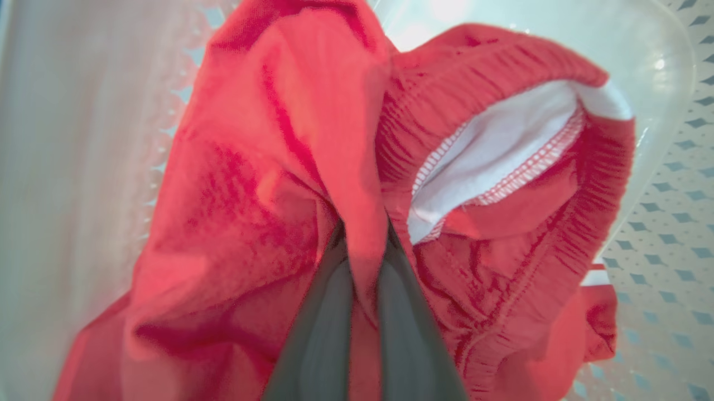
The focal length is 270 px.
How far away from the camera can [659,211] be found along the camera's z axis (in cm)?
13.0

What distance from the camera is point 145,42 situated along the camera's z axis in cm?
20.9

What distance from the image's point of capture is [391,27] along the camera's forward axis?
0.183 meters

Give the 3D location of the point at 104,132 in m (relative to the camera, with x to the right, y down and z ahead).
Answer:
(-0.220, -0.069, 0.225)

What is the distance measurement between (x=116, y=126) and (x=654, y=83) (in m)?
0.389

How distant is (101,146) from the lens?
0.746 ft

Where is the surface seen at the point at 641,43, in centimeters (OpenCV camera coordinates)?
(16.9, -10.1, 15.0)

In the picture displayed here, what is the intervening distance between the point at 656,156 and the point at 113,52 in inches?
15.07

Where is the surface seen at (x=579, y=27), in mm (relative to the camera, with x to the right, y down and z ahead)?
(142, -120, 165)

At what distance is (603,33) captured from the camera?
0.529 feet

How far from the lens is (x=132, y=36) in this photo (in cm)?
20.7

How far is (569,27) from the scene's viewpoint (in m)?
0.168

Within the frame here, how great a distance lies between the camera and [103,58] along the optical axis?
0.210 m

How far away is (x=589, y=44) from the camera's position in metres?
0.168
